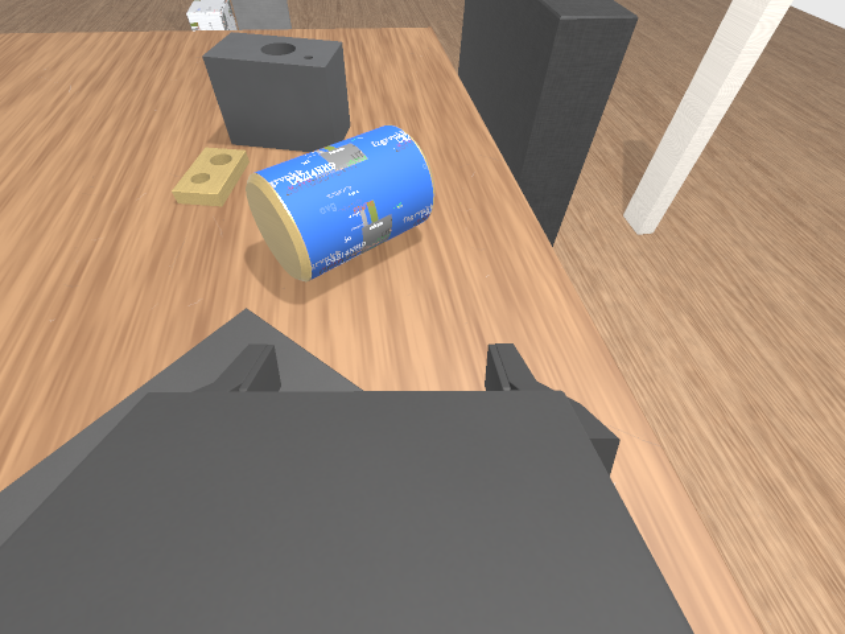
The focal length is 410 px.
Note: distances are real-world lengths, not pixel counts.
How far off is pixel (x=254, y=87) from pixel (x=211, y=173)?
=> 8.4 cm
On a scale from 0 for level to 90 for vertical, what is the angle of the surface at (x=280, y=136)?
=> 90 degrees
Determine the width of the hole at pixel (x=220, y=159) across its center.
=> 1.9 cm
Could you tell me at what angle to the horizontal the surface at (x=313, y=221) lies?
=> 55 degrees
